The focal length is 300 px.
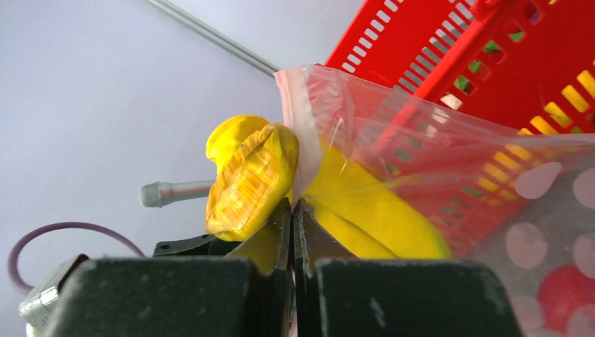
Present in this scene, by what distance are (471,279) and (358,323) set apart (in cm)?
1.3

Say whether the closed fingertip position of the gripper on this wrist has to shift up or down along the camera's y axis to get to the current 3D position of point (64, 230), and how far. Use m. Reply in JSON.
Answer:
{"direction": "down", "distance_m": 0.127}

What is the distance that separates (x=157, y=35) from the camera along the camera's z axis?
880 millimetres

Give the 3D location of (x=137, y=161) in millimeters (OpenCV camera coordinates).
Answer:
(-419, -22, 799)

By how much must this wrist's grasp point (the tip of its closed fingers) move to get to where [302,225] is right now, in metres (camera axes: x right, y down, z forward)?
(0.004, 0.002, -0.045)

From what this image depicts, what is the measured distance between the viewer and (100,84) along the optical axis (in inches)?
31.21

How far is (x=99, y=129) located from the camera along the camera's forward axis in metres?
0.774

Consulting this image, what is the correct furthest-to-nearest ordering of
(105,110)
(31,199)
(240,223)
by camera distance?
(105,110) → (31,199) → (240,223)

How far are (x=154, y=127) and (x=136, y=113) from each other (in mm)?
57

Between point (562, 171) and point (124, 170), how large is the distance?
85.1 cm

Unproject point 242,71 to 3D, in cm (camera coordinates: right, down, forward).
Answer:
(-17.3, -31.7, 97.5)

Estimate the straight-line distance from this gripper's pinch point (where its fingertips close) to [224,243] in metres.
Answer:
0.106

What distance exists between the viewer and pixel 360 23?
483 millimetres

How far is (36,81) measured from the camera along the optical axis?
0.734 m

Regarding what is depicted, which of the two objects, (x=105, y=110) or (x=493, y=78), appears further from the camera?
(x=105, y=110)

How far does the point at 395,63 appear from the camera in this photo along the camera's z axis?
0.512 meters

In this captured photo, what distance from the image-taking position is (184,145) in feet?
2.814

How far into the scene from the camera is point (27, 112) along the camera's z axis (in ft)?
2.346

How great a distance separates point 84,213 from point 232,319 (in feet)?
2.839

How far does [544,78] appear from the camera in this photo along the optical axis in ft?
0.834

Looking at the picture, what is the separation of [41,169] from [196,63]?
0.486 metres

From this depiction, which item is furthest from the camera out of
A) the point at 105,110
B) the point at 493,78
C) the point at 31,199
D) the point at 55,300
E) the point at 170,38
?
the point at 170,38

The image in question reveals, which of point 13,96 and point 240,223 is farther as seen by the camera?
point 13,96

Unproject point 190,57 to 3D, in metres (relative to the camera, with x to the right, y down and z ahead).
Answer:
(-0.319, -0.339, 0.912)

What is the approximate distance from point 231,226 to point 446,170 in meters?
0.164

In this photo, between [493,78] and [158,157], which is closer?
[493,78]

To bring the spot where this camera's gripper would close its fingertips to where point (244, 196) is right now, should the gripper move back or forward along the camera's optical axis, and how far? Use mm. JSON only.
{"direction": "back", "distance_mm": 27}
